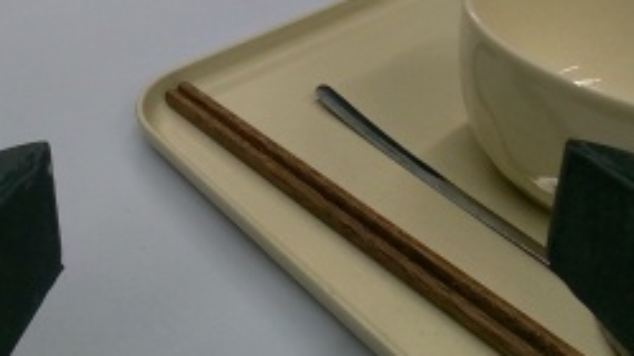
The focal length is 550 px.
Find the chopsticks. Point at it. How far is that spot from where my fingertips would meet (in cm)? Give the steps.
Where the fingertips would meet: at (293, 163), depth: about 11.2 cm
Chopsticks: at (365, 237), depth: about 17.9 cm
Ahead = object depth - fingertip depth = 17.9 - 11.2 = 6.7 cm
Right of the fingertips: about 3.0 cm
Down from the fingertips: about 2.8 cm
Distance = sqrt(ahead^2 + right^2 + down^2) = sqrt(6.7^2 + 3.0^2 + 2.8^2) = 7.9 cm
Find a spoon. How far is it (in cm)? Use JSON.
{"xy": [426, 174], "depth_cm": 21.0}
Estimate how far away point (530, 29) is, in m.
0.224
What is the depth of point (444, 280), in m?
0.164
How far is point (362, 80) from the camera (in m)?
0.265
